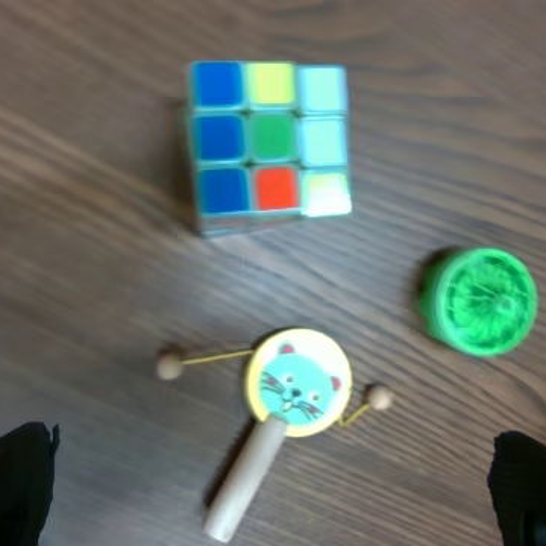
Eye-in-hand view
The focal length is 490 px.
Quick check: fingertips to the cat-face rattle, along the approach axis, how far in inches? Leave out the unit.
4.5
If the hand keeps moving straight where it points, how far until the fingertips are level with the green round disc in inches? Leave out the unit.
5.2
Which side of the fingers is the cat-face rattle on, and how far over in inches? Leave out the unit. Use signs: + is left.
-0.4
Is the green round disc found on the right side of the jaws from the camera's view?
yes
